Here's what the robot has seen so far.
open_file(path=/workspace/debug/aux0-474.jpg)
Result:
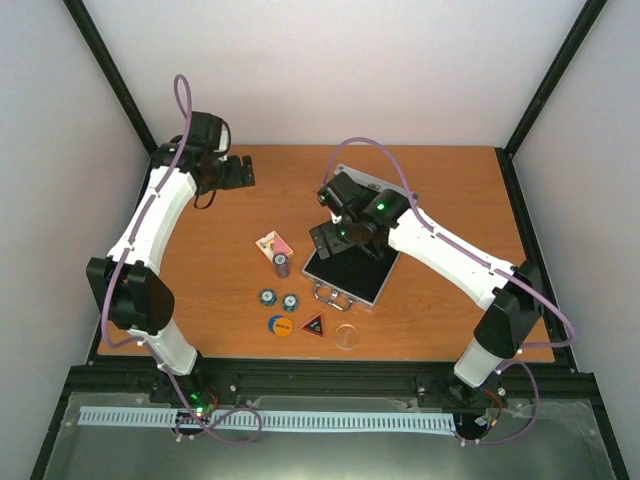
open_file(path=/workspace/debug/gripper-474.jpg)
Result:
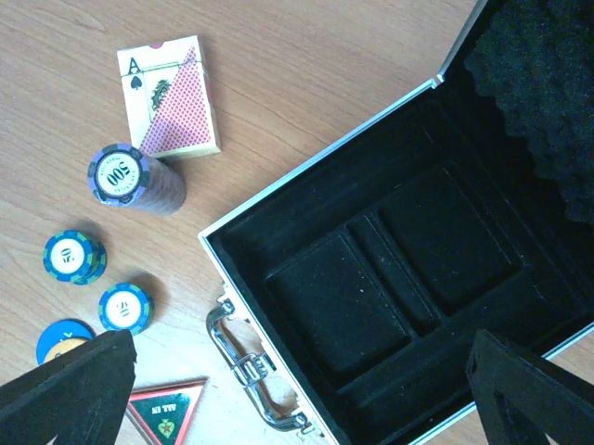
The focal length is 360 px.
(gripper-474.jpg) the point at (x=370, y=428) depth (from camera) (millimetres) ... 259
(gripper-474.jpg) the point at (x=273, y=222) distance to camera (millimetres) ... 283
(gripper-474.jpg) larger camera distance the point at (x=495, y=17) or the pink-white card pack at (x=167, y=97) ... pink-white card pack at (x=167, y=97)
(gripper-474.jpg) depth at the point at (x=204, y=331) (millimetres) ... 287
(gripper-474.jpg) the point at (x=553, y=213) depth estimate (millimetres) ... 242
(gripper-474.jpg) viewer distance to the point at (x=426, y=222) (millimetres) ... 276
